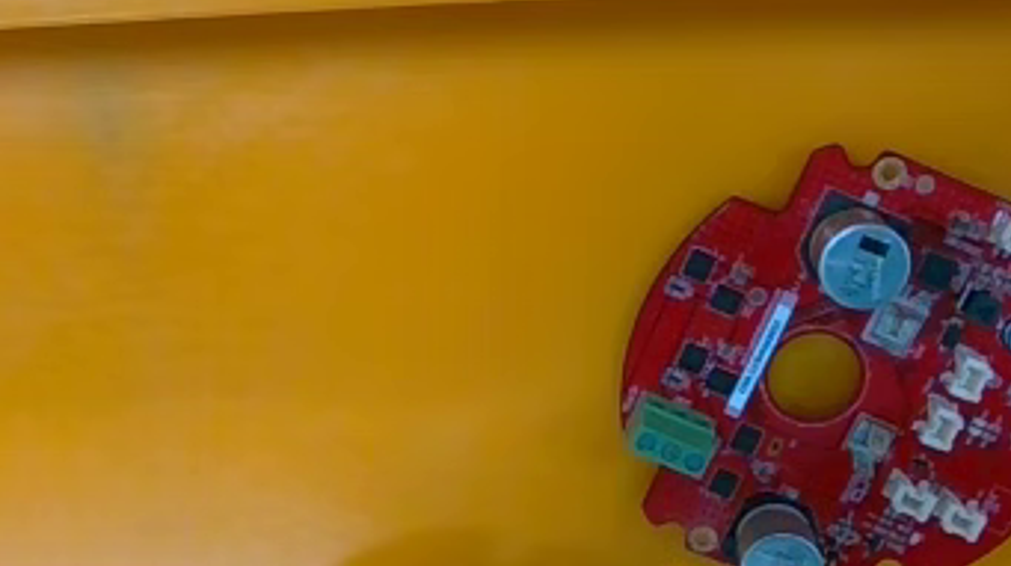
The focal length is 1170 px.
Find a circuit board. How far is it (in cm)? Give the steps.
Location: (968, 401)
Edge pixels: (801, 509), (947, 176)
Size in the image = sqrt((947 - 801)^2 + (509 - 176)^2) = 364 px
True size ≈ 7.3 cm
Depth = focal length * true size / size in the image = 1170 * 7.3 / 364 = 23.5 cm
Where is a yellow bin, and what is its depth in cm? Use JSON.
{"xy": [241, 114], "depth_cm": 21.7}
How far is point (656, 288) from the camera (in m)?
0.23
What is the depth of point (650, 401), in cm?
23.7
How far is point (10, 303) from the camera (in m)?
0.23
